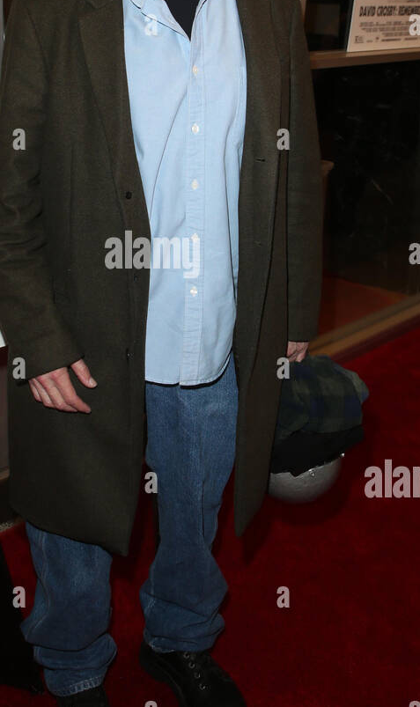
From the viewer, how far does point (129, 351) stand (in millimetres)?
1543

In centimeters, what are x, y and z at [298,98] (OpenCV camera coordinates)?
(17, -48, 169)

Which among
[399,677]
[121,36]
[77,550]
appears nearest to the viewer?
[121,36]

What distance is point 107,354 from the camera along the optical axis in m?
1.55

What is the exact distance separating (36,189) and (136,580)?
3.98 feet

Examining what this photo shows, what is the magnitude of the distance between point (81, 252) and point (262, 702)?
3.58 ft

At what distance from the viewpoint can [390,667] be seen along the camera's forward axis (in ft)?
7.01

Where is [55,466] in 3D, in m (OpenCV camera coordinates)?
(-0.28, 0.20, 1.63)

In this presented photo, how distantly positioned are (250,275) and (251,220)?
0.10m

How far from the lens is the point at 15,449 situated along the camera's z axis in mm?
1695

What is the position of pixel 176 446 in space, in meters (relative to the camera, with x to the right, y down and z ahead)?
(-0.06, 0.18, 1.73)

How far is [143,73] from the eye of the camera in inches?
57.7

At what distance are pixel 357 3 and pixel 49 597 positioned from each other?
7.93 feet

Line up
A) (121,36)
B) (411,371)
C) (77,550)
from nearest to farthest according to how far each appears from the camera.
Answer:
1. (121,36)
2. (77,550)
3. (411,371)

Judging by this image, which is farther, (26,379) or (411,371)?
(411,371)

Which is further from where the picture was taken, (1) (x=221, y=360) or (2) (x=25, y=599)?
(2) (x=25, y=599)

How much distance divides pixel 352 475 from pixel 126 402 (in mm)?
1505

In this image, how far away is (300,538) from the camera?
8.47ft

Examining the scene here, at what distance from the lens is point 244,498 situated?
68.4 inches

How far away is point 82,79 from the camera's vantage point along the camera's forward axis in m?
1.44

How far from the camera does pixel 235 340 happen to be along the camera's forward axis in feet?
5.46

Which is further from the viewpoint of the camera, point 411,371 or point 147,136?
point 411,371

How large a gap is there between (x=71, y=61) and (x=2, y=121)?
150mm
